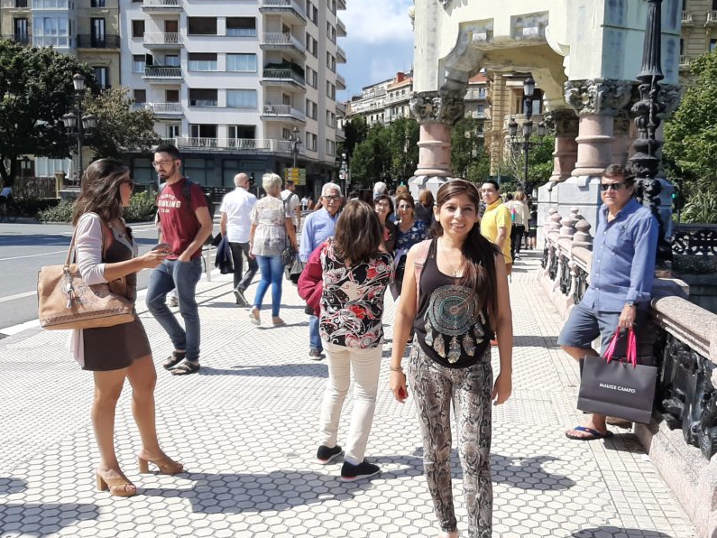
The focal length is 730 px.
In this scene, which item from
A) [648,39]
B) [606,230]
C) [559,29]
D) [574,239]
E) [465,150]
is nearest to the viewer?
[606,230]

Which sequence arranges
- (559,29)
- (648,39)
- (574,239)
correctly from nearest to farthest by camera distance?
(648,39) < (574,239) < (559,29)

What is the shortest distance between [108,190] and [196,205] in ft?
7.53

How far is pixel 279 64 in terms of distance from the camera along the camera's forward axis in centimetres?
5366

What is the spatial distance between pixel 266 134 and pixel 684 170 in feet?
94.8

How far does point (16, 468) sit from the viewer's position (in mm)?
4562

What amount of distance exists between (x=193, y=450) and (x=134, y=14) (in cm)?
5718

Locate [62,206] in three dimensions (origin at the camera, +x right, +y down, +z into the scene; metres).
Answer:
(-14.61, -3.10, 36.86)

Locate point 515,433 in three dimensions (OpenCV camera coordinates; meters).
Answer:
(1.14, 1.19, 5.21)

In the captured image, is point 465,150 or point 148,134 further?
point 465,150

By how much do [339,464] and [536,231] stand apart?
21.6m

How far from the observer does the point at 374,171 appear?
261 feet

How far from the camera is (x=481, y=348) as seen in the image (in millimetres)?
3158

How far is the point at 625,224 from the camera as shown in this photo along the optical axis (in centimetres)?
479

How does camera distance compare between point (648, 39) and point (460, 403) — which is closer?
point (460, 403)

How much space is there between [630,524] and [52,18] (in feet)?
209

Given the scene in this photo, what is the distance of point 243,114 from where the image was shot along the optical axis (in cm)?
5339

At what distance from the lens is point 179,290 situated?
21.6ft

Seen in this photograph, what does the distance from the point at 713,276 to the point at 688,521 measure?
18259 mm

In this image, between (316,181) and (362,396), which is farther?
(316,181)

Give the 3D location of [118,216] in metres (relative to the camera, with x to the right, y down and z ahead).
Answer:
(-1.34, -0.30, 4.16)

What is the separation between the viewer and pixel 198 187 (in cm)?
648

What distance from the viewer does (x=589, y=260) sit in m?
7.74
